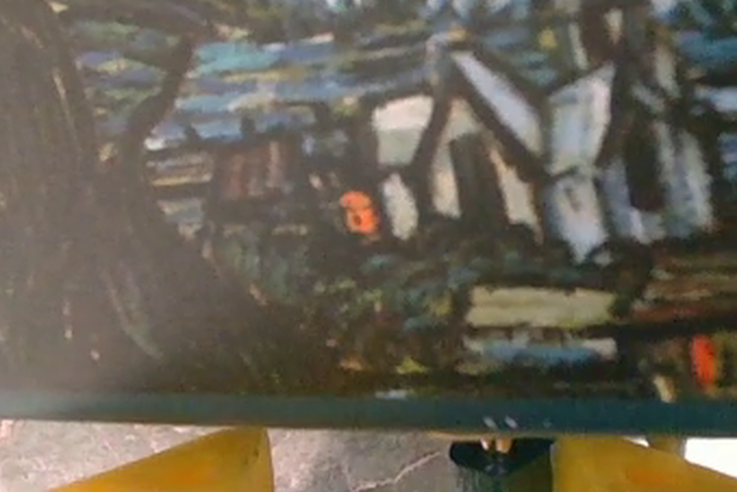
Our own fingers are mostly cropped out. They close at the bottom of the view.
**In this image, how far are the gripper's fingertips from the padlock at x=490, y=458?**
roughly 1.0 cm

**In this image, is the painted box at x=427, y=70 less than 14 cm from the tips of the fingers?**
yes

